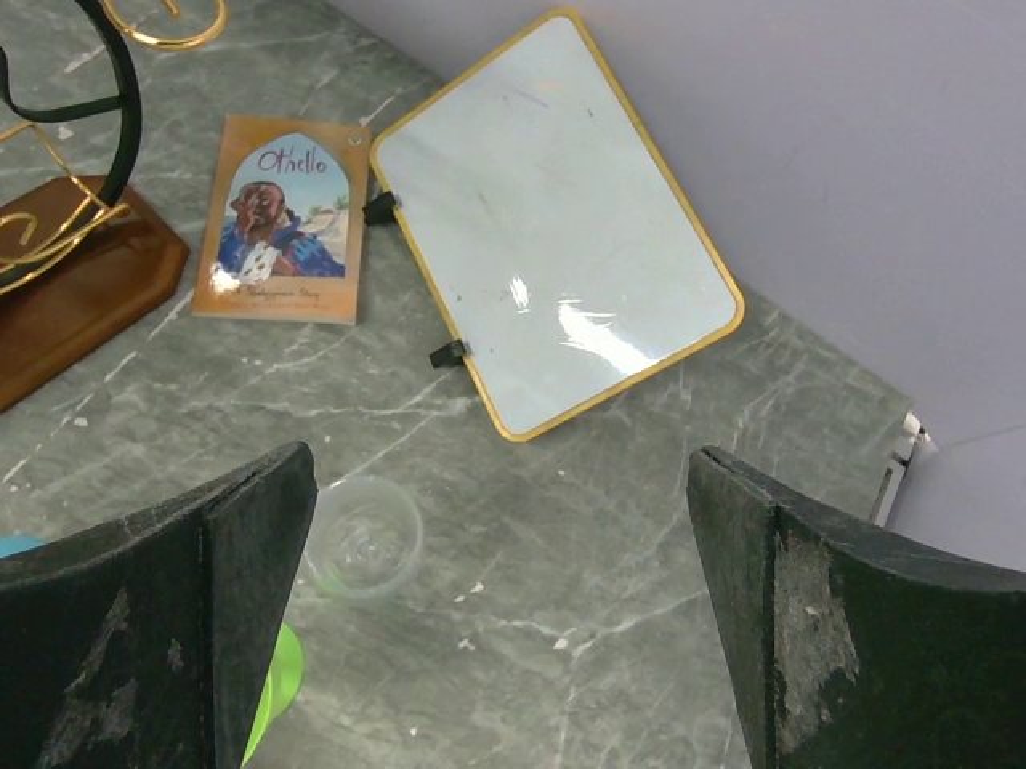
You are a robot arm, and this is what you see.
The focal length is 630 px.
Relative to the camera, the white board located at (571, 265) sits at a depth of 49.2 cm.
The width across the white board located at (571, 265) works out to 20.9 cm.
